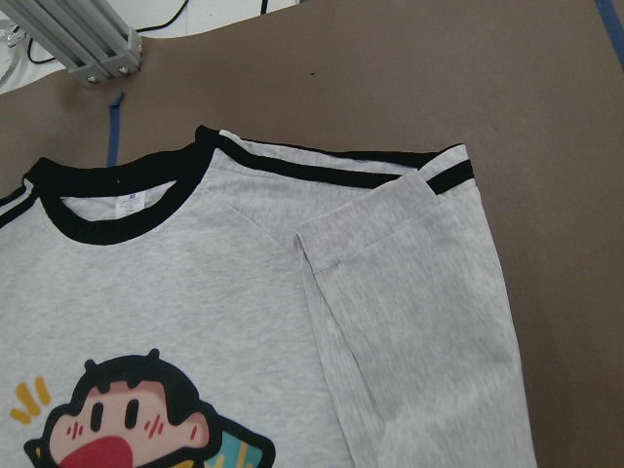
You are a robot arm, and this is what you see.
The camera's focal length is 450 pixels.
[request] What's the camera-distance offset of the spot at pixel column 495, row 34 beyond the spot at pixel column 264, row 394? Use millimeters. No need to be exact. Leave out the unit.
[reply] 46
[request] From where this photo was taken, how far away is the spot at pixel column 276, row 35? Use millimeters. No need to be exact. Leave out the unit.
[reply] 390
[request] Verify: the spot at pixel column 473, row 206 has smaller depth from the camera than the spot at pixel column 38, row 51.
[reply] Yes
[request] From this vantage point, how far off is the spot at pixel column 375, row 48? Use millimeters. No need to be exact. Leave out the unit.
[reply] 359
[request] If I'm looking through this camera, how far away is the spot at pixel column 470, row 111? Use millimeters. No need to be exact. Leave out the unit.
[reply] 319
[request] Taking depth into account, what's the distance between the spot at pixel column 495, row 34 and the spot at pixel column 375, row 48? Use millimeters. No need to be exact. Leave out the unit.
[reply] 89
